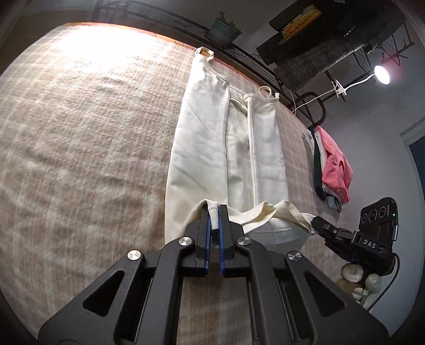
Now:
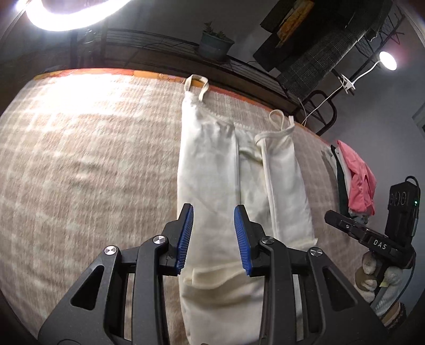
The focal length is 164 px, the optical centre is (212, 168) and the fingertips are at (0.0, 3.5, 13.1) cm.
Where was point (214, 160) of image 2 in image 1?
[211, 97]
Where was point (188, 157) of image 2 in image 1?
[192, 89]
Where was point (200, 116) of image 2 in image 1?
[205, 70]
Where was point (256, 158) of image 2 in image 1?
[242, 109]
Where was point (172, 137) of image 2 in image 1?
[181, 78]
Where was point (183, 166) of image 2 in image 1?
[188, 94]
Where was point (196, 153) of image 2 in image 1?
[198, 89]
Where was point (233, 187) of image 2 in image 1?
[222, 118]
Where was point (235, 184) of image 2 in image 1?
[224, 116]
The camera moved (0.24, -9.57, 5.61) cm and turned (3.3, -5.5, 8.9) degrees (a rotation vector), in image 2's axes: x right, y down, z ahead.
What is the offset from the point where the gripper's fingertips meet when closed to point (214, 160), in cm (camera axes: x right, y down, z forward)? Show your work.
In image 1: (211, 97)
Lens distortion: too large to triangulate
Estimated depth ≈ 21.1 cm
Right of the camera = (x − centre x) × depth ÷ focal length = (214 − 212) × 21.1 ÷ 164 = 0.3 cm
Down from the camera = (y − centre y) × depth ÷ focal length = (160 − 168) × 21.1 ÷ 164 = -1.0 cm
From the fingertips = (right, down, depth) − fingertips = (0.3, -1.0, 21.1) − (0.0, 3.5, 13.1) = (0.3, -4.5, 8.0) cm
If I closed now, would that point be between the fingertips? no
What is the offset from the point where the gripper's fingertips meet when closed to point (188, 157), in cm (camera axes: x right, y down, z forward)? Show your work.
In image 1: (192, 89)
Lens distortion: too large to triangulate
Estimated depth ≈ 19.9 cm
Right of the camera = (x − centre x) × depth ÷ focal length = (188 − 212) × 19.9 ÷ 164 = -2.9 cm
Down from the camera = (y − centre y) × depth ÷ focal length = (157 − 168) × 19.9 ÷ 164 = -1.3 cm
From the fingertips = (right, down, depth) − fingertips = (-2.9, -1.3, 19.9) − (0.0, 3.5, 13.1) = (-2.9, -4.8, 6.8) cm
If I closed now, would that point be between the fingertips? no
